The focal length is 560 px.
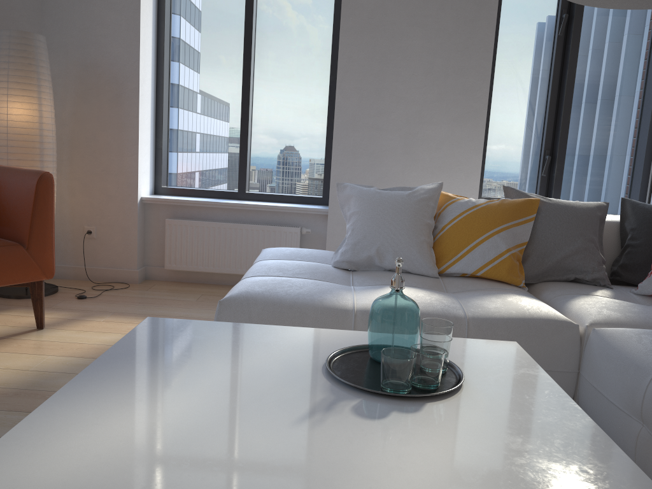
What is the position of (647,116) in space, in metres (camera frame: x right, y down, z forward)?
(2.32, -0.92, 4.06)

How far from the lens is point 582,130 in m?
4.17

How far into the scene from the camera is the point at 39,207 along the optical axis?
8.94 ft

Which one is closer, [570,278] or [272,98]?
[570,278]

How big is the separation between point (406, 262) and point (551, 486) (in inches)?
68.5

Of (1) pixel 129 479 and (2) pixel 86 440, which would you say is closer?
(1) pixel 129 479

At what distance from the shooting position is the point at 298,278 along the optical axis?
2411 millimetres

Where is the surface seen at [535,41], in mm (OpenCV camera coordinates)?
(1517, -1471, 4084)

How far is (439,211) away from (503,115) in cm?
176

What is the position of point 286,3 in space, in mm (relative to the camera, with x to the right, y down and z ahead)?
(-288, -1743, 4083)

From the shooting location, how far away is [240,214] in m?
4.00

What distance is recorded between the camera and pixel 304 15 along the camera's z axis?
13.4 feet

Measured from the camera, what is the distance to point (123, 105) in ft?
12.3

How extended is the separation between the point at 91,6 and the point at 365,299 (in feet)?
9.38

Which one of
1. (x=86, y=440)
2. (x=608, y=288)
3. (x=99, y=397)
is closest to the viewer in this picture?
(x=86, y=440)

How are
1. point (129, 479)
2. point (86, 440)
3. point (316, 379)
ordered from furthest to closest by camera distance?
point (316, 379)
point (86, 440)
point (129, 479)

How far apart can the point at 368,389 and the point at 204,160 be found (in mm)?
3353

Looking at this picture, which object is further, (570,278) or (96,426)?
(570,278)

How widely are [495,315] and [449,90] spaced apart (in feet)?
6.77

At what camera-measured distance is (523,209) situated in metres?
2.70

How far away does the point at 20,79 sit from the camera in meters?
3.21

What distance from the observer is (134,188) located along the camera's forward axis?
3836 millimetres

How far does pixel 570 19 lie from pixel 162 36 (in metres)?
2.90
